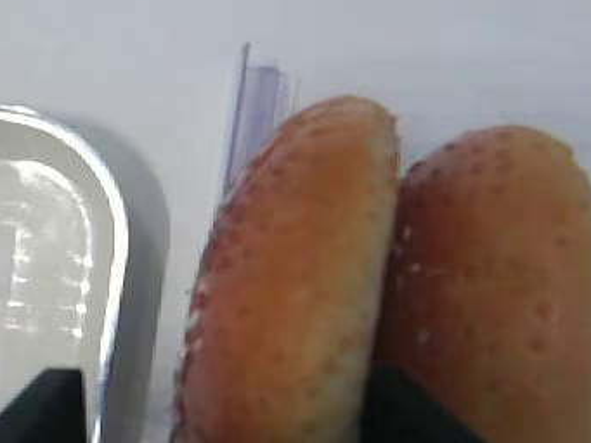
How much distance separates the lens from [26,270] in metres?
0.210

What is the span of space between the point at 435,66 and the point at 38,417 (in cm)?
15.2

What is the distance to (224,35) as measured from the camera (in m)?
0.217

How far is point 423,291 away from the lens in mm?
138

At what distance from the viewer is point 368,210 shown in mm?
129

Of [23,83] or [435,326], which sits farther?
[23,83]

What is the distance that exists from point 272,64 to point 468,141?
7.6 centimetres

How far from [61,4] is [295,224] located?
4.72 inches

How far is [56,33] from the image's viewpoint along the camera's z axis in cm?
21.4

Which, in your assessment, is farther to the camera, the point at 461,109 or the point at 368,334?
the point at 461,109

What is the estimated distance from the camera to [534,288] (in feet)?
0.421

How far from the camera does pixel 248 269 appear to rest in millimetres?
124

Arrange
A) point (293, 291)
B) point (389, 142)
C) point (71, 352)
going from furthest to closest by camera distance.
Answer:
point (71, 352) > point (389, 142) > point (293, 291)

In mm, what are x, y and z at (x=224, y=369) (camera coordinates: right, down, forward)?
(-10, 21, 119)

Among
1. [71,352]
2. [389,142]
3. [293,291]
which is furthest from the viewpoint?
[71,352]

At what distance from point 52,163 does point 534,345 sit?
0.425 ft

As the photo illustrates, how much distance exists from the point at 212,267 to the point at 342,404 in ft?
0.102

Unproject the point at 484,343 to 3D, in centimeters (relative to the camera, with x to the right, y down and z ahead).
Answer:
(2.8, 1.8, 12.8)

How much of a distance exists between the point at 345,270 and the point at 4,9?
13.6 centimetres

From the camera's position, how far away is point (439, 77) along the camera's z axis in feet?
0.721

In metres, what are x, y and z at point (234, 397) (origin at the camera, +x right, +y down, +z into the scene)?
(-0.008, 0.024, 0.116)

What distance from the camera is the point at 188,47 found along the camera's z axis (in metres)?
0.216

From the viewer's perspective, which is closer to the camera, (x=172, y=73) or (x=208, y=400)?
(x=208, y=400)
